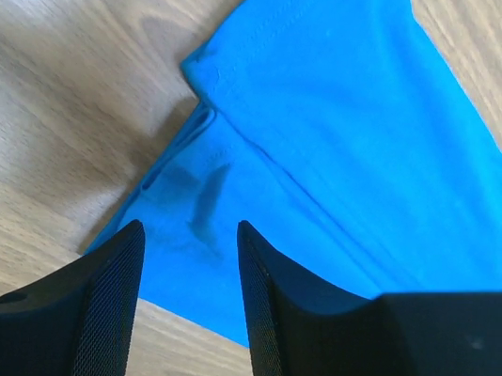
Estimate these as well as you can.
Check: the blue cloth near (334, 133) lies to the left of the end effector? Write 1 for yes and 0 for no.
0
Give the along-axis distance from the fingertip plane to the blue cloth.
Around 5.9 cm.
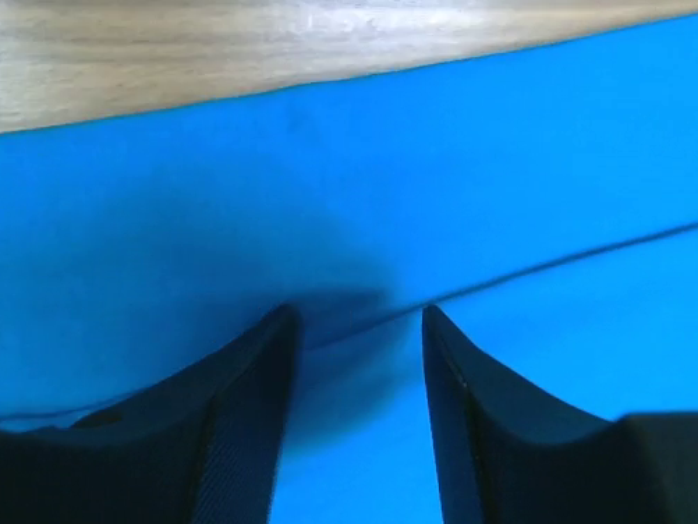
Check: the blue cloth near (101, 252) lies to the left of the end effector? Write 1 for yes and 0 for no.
1
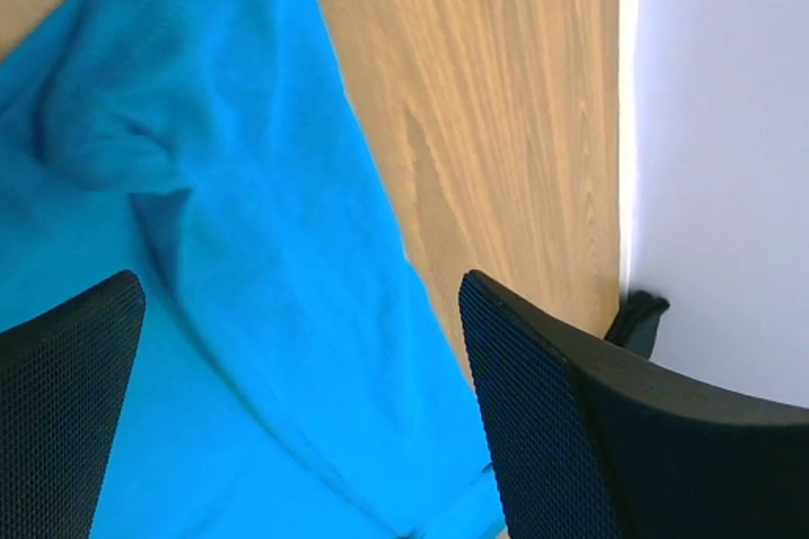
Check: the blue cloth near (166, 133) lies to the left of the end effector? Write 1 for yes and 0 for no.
1
